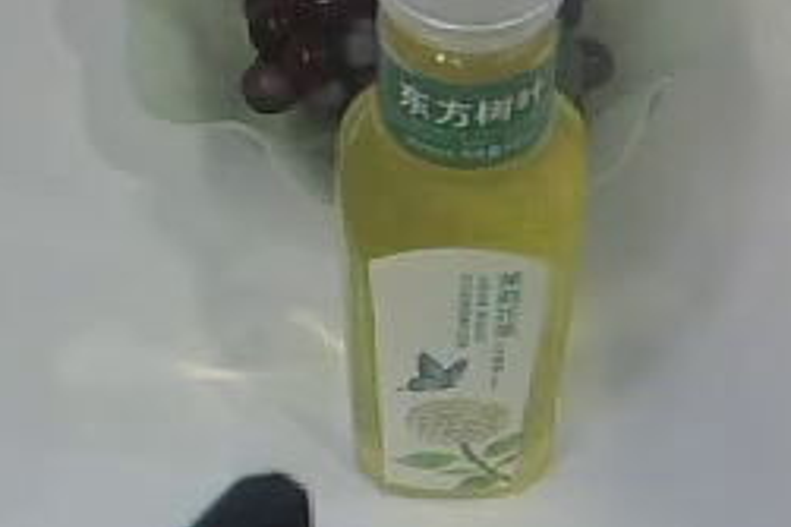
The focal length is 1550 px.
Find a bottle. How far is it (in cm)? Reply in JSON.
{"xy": [464, 143], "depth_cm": 35.0}
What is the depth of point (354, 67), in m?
0.51
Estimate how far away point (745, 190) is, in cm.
54.9
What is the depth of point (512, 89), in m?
0.34
